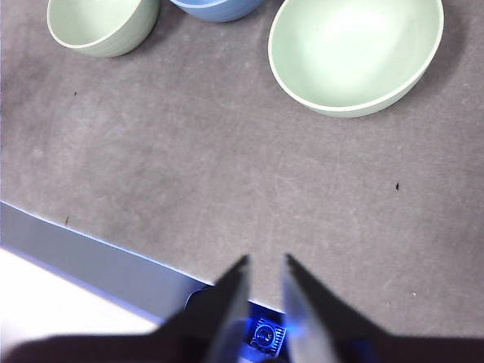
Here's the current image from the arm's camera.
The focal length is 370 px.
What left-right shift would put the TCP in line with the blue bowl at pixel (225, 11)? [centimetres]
Just about 4.0 centimetres to the left.
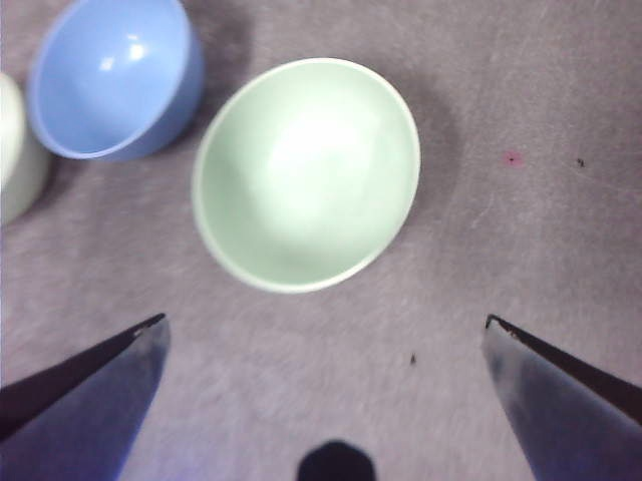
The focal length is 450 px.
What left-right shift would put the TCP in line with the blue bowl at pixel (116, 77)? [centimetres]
Just about 17.2 centimetres to the left.
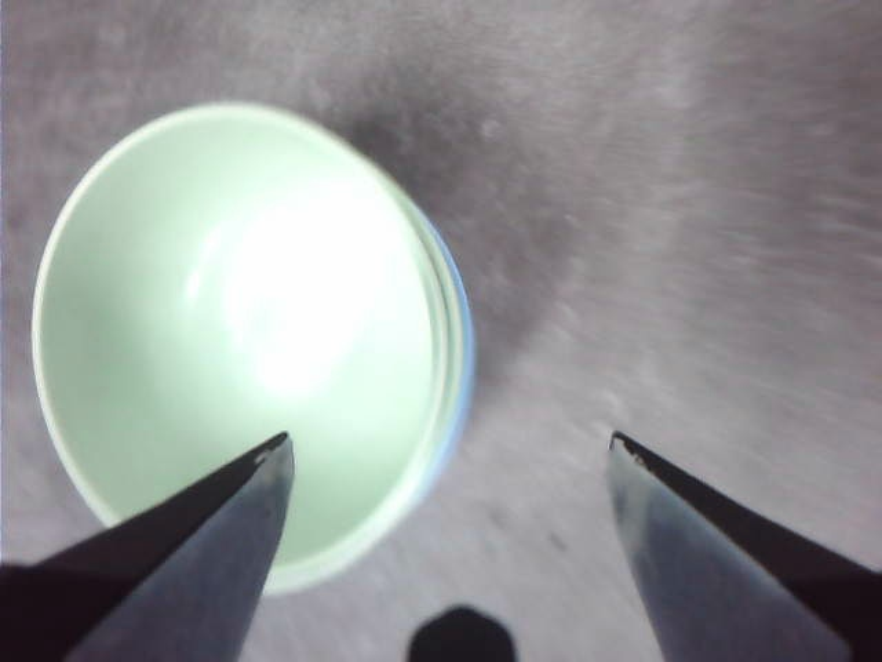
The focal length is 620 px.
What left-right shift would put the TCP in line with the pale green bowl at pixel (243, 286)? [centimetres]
Just about 8.1 centimetres to the left.
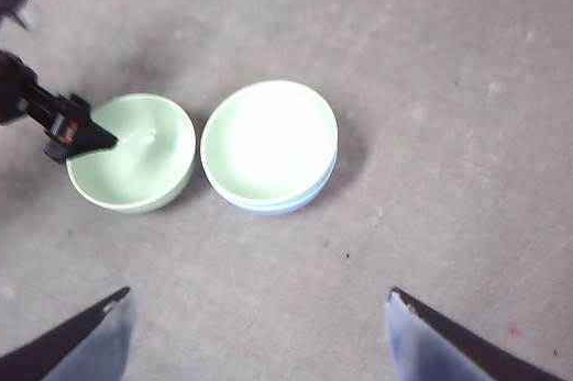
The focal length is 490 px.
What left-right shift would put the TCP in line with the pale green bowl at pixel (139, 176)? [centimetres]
Just about 13.5 centimetres to the left.
